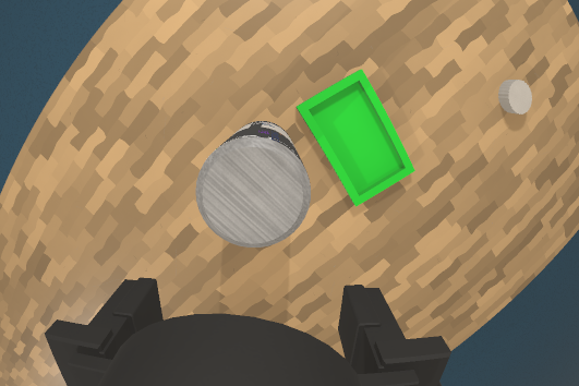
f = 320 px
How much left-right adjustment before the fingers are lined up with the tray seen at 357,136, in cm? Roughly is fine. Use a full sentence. The side offset from the fingertips to the tray seen at 357,136 works out to 8 cm right.
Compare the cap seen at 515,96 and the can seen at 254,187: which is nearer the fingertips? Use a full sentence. Of the cap seen at 515,96 and the can seen at 254,187, the one closer to the gripper's fingertips is the can.
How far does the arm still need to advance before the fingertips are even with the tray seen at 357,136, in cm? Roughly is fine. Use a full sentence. For the fingertips to be even with the tray seen at 357,136, the arm must advance 16 cm.
